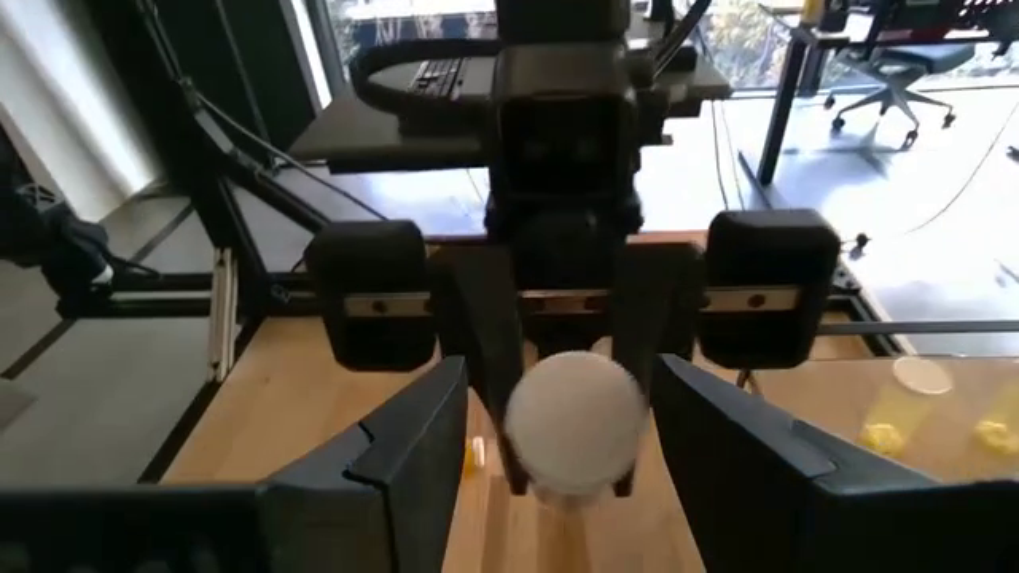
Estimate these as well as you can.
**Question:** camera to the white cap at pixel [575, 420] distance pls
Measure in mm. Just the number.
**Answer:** 96

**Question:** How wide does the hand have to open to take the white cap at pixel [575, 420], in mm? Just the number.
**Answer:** 26

